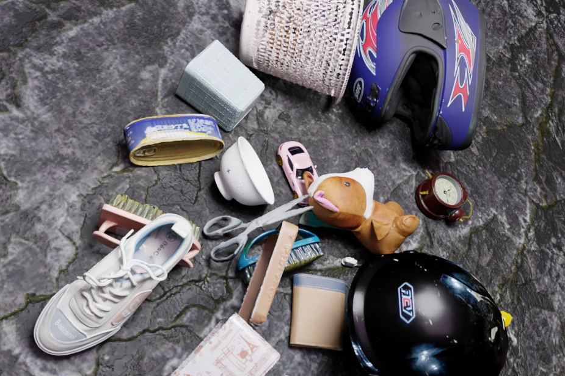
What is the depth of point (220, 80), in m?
0.90
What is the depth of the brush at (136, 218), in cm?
80.6
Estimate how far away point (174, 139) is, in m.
0.85
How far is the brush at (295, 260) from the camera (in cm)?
88.4
